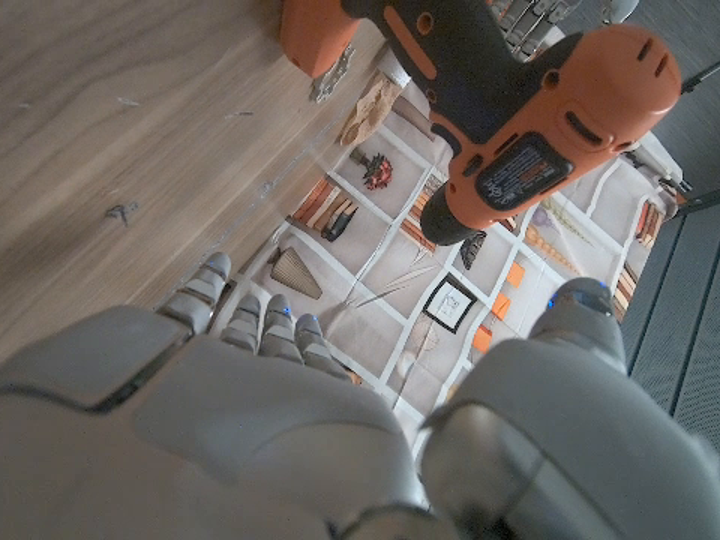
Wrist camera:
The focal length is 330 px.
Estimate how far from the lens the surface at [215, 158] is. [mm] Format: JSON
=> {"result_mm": 249}
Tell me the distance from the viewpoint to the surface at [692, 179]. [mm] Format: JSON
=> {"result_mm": 2042}
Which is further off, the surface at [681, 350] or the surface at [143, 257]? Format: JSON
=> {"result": "surface at [681, 350]"}
